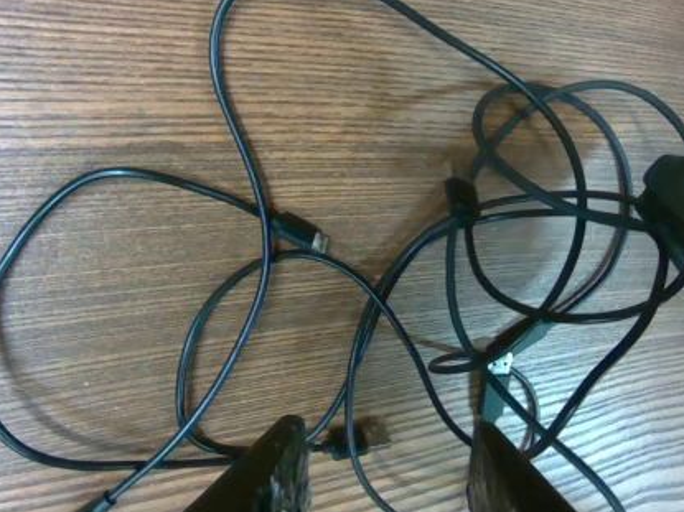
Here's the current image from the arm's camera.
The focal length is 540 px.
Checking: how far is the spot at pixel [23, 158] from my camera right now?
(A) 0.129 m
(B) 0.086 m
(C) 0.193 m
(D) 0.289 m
C
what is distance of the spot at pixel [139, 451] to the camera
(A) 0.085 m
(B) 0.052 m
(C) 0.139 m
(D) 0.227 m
D
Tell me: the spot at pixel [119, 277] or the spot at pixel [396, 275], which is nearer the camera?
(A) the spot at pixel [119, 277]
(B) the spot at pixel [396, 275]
A
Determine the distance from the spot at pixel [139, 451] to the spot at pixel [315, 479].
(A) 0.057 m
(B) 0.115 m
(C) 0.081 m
C
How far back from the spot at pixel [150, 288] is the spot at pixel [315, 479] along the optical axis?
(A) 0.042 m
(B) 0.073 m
A
